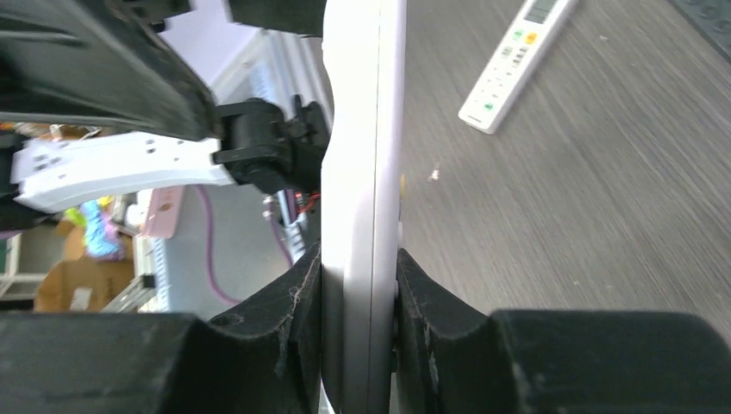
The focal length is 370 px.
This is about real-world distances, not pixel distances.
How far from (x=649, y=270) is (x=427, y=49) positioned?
0.31 metres

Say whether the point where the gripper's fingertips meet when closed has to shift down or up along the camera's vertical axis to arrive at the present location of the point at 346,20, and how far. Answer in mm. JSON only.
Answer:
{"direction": "up", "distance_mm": 60}

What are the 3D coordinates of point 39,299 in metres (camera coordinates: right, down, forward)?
(-1.911, 0.532, 2.147)

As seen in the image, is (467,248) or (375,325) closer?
(375,325)

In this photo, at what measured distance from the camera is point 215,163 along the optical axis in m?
0.37

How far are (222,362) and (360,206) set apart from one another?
0.177ft

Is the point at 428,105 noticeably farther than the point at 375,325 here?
Yes

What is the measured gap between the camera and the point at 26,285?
2724mm

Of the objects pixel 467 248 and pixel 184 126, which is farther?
pixel 467 248

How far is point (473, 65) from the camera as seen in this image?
15.28 inches

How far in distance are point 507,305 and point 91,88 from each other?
0.33 metres

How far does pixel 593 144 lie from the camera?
1.018ft

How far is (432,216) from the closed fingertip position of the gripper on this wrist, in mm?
253

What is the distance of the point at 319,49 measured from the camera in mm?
541

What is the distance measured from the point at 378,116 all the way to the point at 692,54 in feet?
1.06

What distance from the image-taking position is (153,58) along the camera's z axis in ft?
0.30

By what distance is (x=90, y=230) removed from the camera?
2.28 m

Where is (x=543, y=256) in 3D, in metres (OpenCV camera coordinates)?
(0.152, 0.042, 0.322)

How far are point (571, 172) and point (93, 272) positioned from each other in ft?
8.64

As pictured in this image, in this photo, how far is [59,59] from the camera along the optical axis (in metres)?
0.10

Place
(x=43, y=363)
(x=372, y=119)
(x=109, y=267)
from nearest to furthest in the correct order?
(x=43, y=363)
(x=372, y=119)
(x=109, y=267)

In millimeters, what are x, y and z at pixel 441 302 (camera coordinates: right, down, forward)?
(17, 22, 85)

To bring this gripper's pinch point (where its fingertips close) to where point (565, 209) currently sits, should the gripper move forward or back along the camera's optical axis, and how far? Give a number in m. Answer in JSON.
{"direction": "forward", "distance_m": 0.168}

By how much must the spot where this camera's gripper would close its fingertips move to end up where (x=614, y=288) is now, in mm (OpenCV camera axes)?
(195, 46, 138)

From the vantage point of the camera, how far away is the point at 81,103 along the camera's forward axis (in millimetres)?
110

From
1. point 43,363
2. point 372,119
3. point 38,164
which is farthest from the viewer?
point 38,164

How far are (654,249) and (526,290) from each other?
0.326 ft
